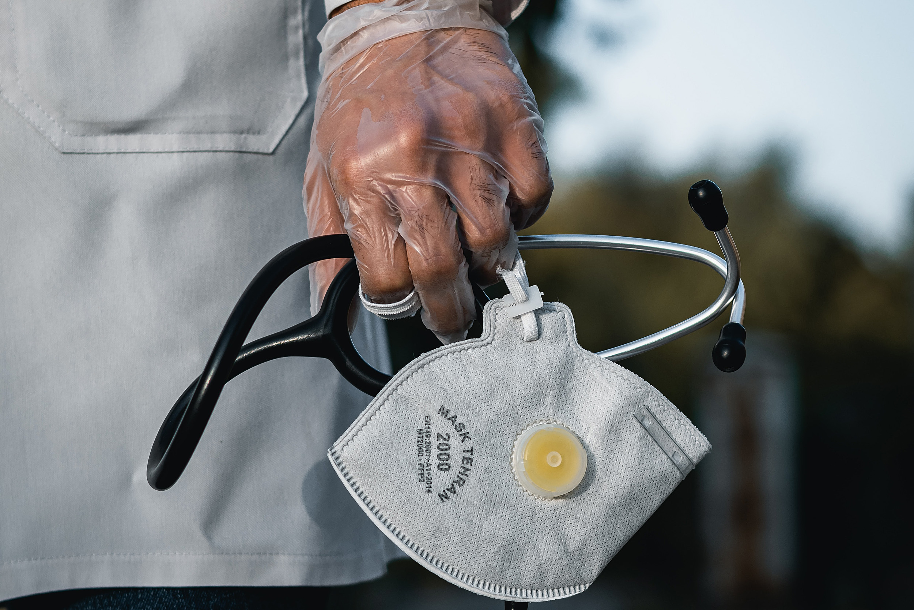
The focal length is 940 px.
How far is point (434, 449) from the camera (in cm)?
38.3
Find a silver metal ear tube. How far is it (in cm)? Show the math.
Location: (663, 249)
Endpoints: (518, 245), (745, 300)
Span in pixels = sqrt((745 - 518)^2 + (300 - 245)^2) = 234 px
Real span: about 11.1 cm
Depth = focal length * real span / span in pixels = 940 * 11.1 / 234 = 44.6 cm
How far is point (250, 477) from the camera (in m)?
0.496
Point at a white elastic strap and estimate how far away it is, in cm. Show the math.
Location: (523, 296)
Endpoints: (514, 257), (535, 340)
Span in pixels = sqrt((535 - 514)^2 + (340 - 257)^2) = 86 px
Real span: about 3.7 cm
Depth = focal length * real span / span in pixels = 940 * 3.7 / 86 = 40.4 cm
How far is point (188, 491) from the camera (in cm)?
47.8
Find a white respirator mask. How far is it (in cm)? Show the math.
Location: (514, 455)
Endpoints: (336, 469), (704, 439)
Span in pixels = sqrt((704 - 336)^2 + (469 - 439)^2) = 369 px
Real span: about 15.4 cm
Depth = focal length * real span / span in pixels = 940 * 15.4 / 369 = 39.2 cm
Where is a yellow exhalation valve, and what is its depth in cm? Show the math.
Location: (548, 460)
Endpoints: (521, 433), (576, 486)
Span in pixels = sqrt((576 - 521)^2 + (486 - 433)^2) = 76 px
Real span: about 3.2 cm
Depth = focal length * real span / span in pixels = 940 * 3.2 / 76 = 39.6 cm
